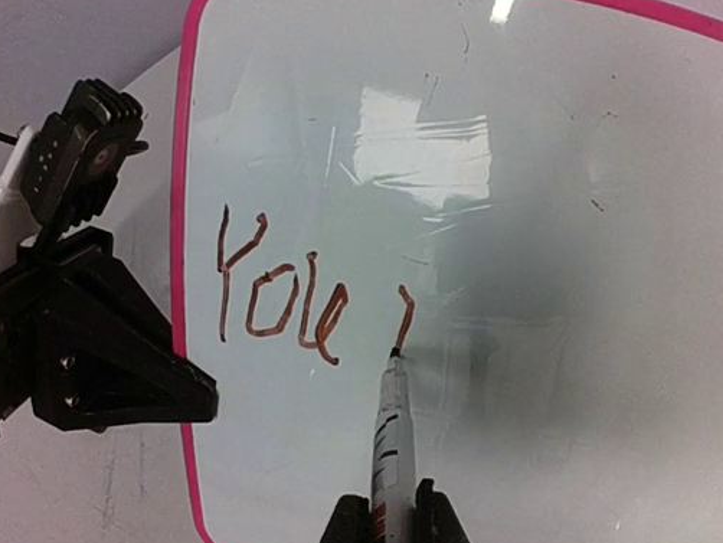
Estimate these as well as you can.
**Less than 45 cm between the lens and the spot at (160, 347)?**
yes

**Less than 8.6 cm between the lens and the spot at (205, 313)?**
no

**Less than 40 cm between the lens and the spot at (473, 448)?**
yes

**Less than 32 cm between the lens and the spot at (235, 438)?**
yes

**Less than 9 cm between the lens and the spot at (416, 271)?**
no

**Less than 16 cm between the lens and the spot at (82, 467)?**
no

